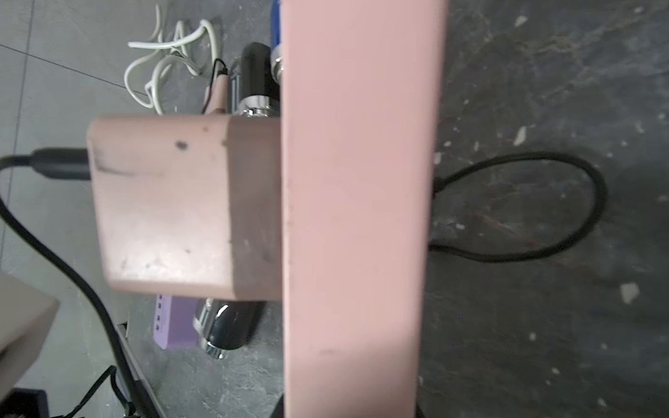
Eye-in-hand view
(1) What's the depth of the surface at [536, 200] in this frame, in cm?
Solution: ~11.8 centimetres
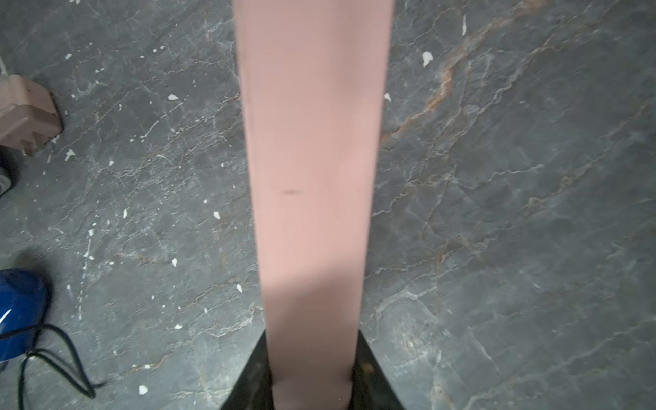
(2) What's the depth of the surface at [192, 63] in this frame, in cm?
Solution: ~19.9 centimetres
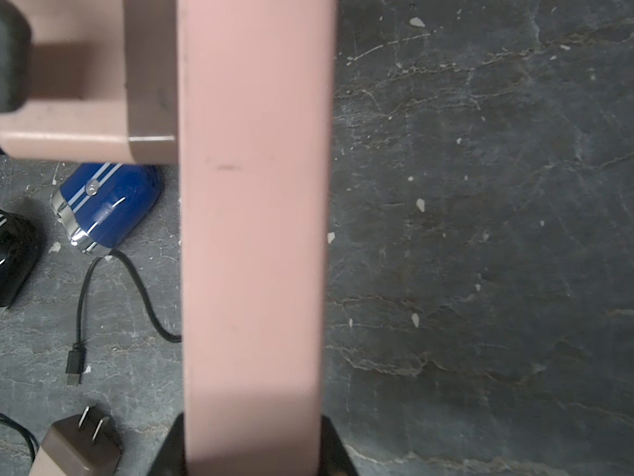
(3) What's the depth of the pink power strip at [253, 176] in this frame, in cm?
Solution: ~5.9 centimetres
